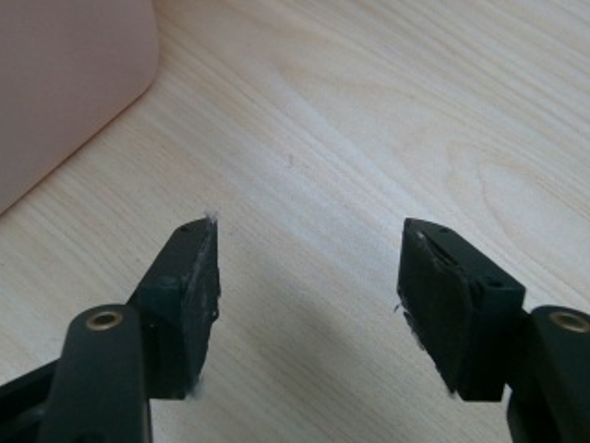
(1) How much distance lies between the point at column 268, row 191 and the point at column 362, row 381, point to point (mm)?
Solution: Approx. 71 mm
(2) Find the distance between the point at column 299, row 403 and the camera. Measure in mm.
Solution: Approx. 124 mm
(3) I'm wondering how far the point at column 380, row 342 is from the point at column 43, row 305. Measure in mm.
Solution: Approx. 109 mm
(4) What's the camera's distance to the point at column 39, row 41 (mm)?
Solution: Approx. 100 mm
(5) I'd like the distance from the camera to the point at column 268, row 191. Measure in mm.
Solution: Approx. 144 mm
